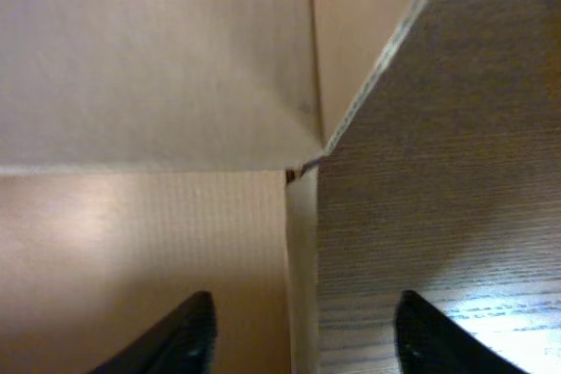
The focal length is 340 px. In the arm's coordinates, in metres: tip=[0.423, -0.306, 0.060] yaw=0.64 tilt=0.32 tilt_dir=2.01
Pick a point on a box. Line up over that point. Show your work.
Box: pixel (198, 218)
Spot straight below the gripper: (301, 239)
Offset right in the picture: about -0.047 m
Offset up in the picture: about 0.010 m
Picture right, in the arm's axes = (cos(yaw), sin(yaw)) = (cos(0.64), sin(0.64)) = (0.802, 0.597)
Picture up, in the arm's axes = (-sin(yaw), cos(yaw)) = (-0.597, 0.802)
Move = offset right * picture right + offset up * picture up = -0.047 * (0.802, 0.597) + 0.010 * (-0.597, 0.802) = (-0.044, -0.020) m
Target = tip + move = (0.423, -0.306) + (-0.044, -0.020) = (0.379, -0.326) m
Length of the move = sqrt((-0.044)^2 + (-0.020)^2) = 0.048 m
Lined up already (within 0.02 m)? 0.048 >= 0.02, so no
